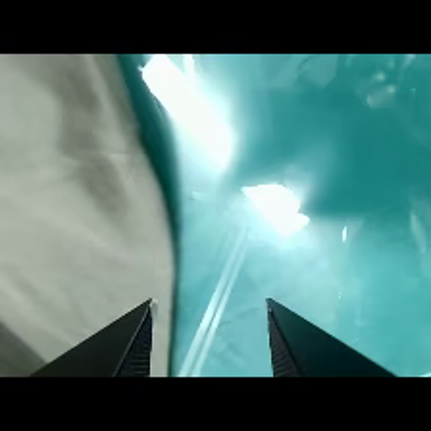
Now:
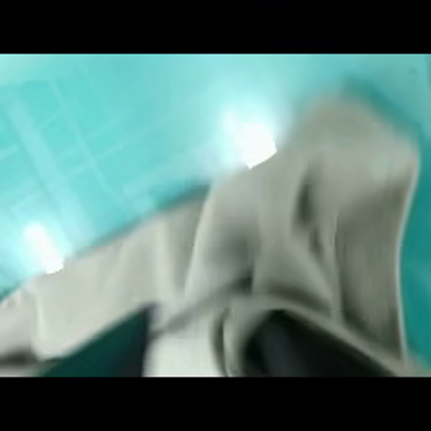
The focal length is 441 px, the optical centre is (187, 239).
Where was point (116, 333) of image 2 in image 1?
on the gripper
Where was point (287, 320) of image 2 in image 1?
on the gripper
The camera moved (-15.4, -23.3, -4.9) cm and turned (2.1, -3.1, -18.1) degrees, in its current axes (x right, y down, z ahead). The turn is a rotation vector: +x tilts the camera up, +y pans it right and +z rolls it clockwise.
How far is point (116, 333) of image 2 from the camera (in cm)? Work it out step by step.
Same point in image 1: it moves with the camera, so can't triangulate
Depth by eye ≈ 15.9 cm
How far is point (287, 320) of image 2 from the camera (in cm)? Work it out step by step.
Same point in image 1: it moves with the camera, so can't triangulate
Depth by eye ≈ 16.9 cm
